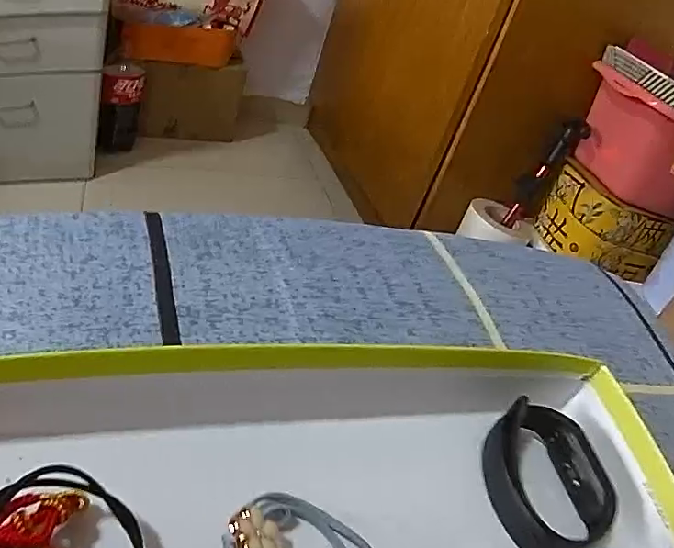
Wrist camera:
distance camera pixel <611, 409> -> 22.5 cm.
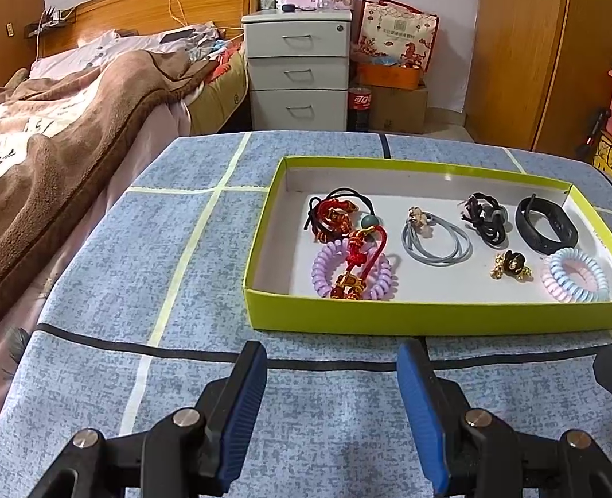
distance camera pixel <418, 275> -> 22.6 cm.
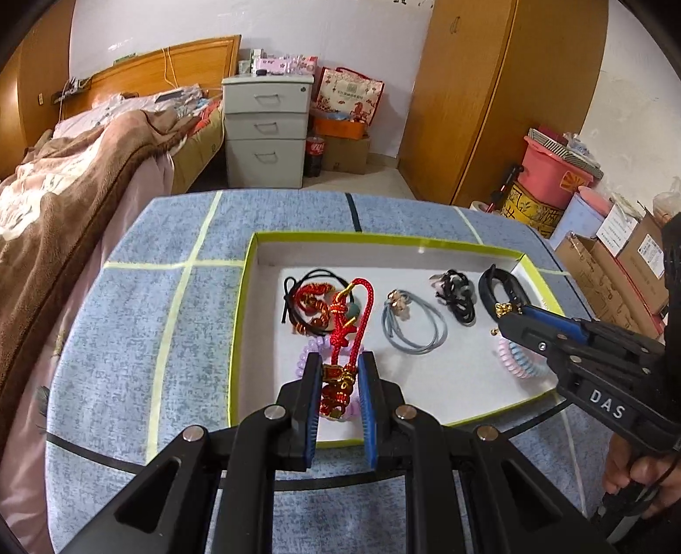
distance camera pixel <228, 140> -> 104.9 cm.
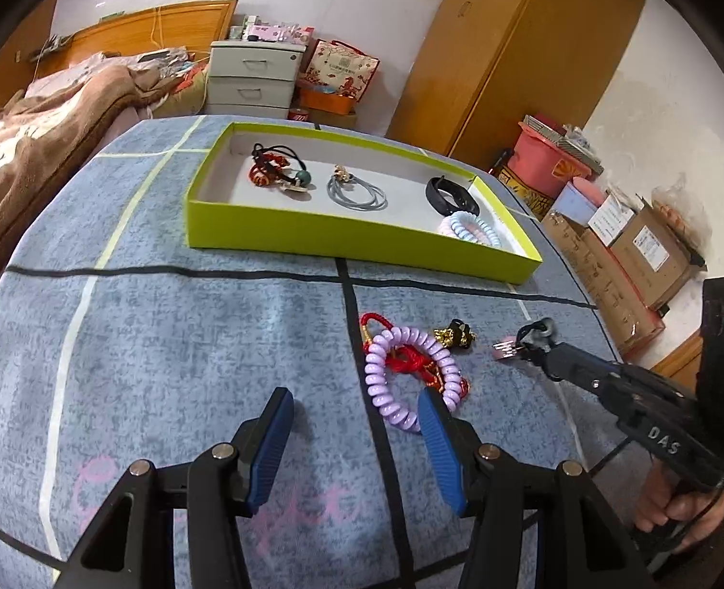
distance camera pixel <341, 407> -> 12.6 cm.
